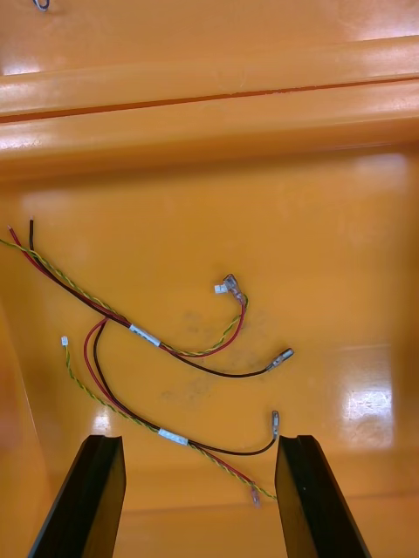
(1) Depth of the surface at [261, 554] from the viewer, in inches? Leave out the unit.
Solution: 9.4
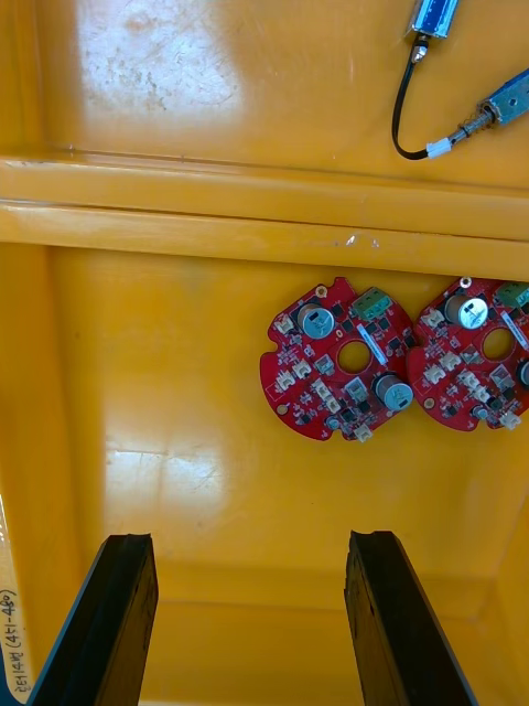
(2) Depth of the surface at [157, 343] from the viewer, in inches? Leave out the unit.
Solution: 9.9
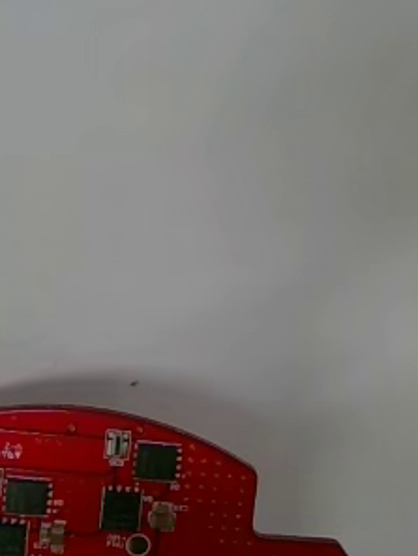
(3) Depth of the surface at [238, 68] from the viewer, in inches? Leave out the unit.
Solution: 4.4
